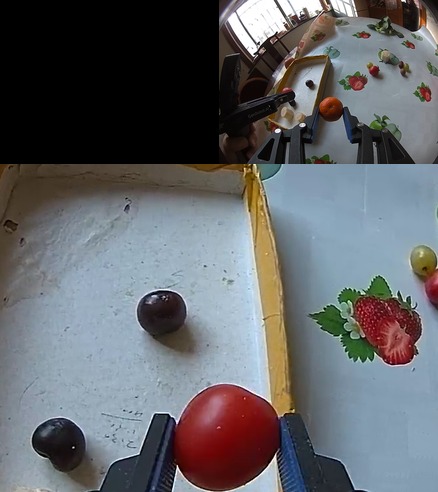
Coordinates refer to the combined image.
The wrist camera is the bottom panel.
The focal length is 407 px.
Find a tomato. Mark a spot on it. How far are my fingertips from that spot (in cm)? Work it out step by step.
Where the fingertips would meet: at (223, 427), depth ≈ 13.1 cm
Tomato: at (225, 446), depth ≈ 10.6 cm
Forward = object depth - fingertip depth = 10.6 - 13.1 = -2.5 cm
Right of the fingertips ≈ 0.1 cm
Down from the fingertips ≈ -0.1 cm
Distance = √(forward² + right² + down²) = √((-2.5)² + 0.1² + (-0.1)²) = 2.5 cm
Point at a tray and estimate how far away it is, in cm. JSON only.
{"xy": [275, 310], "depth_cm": 22.4}
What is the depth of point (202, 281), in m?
0.262
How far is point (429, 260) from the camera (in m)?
0.300
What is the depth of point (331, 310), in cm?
27.7
